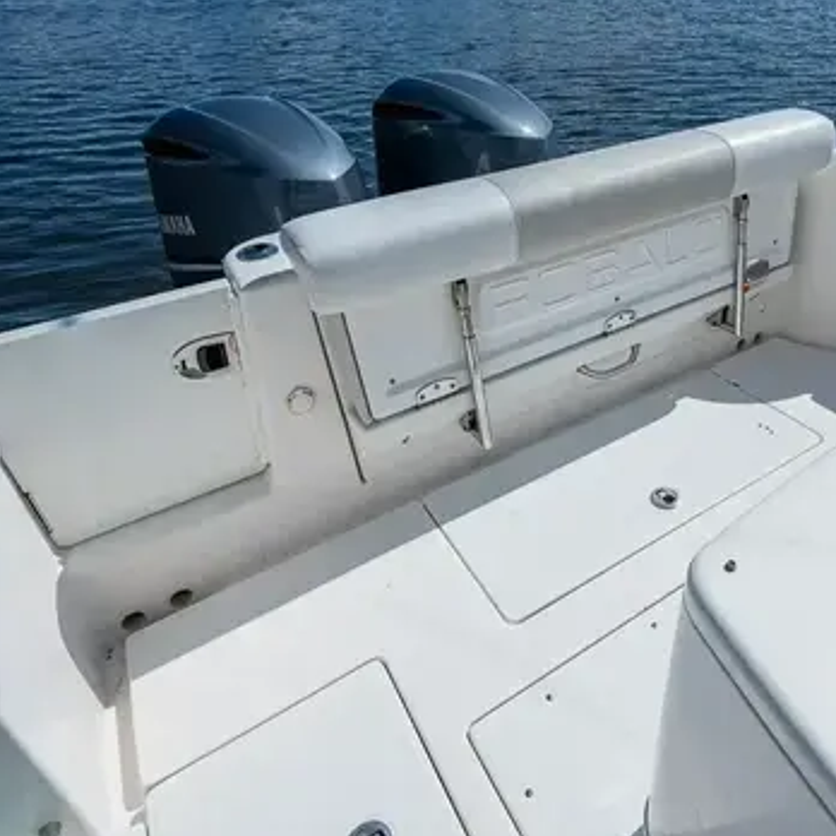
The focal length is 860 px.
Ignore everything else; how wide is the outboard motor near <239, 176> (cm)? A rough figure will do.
66 cm.
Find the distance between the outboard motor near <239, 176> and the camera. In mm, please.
2845 mm.
